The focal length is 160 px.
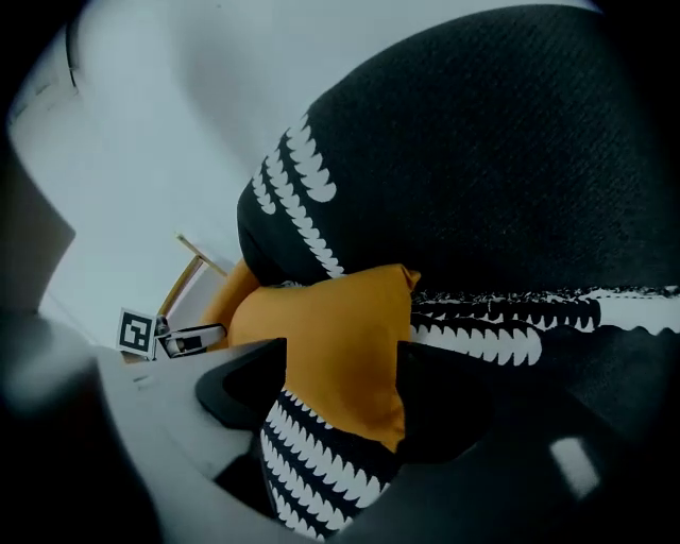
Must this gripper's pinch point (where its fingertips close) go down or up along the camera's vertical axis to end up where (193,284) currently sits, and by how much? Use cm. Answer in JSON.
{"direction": "down", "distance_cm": 5.0}

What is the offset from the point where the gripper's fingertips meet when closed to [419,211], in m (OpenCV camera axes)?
(0.079, -0.103, 0.027)

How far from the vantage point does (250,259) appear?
1.265 ft

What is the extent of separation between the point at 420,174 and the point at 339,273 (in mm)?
184

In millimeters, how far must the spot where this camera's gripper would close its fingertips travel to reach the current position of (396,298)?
84

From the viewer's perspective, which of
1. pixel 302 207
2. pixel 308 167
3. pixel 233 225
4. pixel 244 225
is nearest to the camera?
pixel 308 167

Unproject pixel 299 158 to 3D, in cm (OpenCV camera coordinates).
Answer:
(-4.8, -12.7, 16.6)

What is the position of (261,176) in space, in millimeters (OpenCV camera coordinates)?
(-128, -147, 229)

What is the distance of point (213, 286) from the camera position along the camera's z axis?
2.676 ft

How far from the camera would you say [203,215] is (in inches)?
24.58

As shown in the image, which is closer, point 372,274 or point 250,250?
point 372,274

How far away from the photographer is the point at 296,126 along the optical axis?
14.8 centimetres

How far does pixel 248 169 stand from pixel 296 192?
21.5 centimetres

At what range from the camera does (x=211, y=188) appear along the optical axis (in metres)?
0.417

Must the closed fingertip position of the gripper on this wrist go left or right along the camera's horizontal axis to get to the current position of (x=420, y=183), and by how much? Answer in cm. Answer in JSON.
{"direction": "right", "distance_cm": 7.4}

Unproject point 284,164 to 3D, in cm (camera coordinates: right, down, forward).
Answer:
(-7.3, -13.5, 18.5)

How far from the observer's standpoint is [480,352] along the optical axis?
0.135 metres

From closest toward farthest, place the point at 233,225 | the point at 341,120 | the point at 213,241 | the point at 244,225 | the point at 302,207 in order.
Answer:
the point at 341,120 < the point at 302,207 < the point at 244,225 < the point at 233,225 < the point at 213,241

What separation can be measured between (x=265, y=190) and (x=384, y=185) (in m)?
0.201

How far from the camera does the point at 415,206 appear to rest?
0.433ft

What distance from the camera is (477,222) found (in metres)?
0.112

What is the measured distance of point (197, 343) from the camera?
192 mm

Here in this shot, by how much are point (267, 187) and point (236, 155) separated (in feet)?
0.540

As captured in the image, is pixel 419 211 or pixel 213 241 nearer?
pixel 419 211

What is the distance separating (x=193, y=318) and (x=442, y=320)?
1154mm

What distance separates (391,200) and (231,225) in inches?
26.85

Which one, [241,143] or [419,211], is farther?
[241,143]
